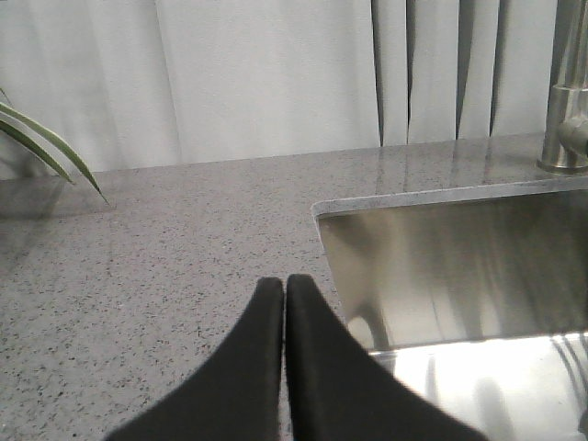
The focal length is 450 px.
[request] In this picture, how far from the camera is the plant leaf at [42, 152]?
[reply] 560 mm
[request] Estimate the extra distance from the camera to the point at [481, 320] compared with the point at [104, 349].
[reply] 257 mm
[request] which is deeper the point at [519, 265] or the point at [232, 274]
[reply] the point at [519, 265]
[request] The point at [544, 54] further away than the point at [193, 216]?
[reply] yes
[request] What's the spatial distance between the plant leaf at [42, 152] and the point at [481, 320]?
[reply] 569 mm
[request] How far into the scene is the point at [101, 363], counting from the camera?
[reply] 274 mm
